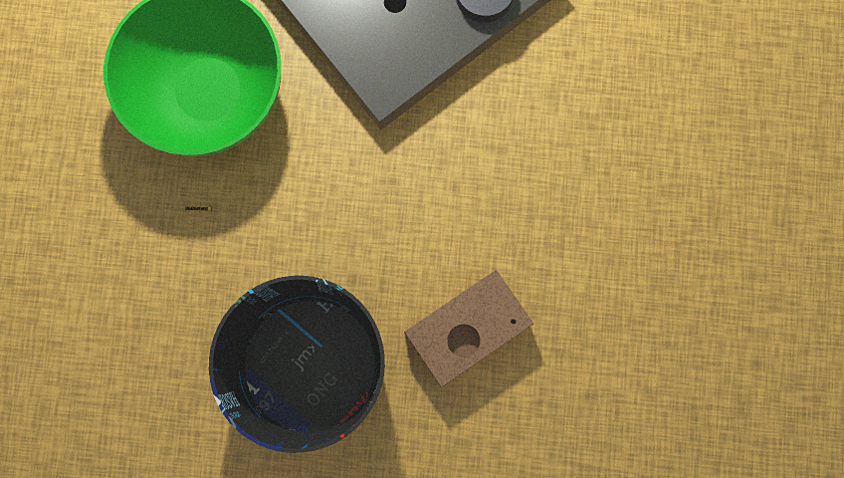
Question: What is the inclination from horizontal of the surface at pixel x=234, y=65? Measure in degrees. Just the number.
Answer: 10

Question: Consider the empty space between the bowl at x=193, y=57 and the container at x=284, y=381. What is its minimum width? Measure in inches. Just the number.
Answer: 5

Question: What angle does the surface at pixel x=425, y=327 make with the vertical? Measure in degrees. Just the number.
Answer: 90

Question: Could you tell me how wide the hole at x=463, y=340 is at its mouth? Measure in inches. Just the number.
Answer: 1

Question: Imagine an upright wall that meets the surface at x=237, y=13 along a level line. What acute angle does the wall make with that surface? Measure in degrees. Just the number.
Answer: 21

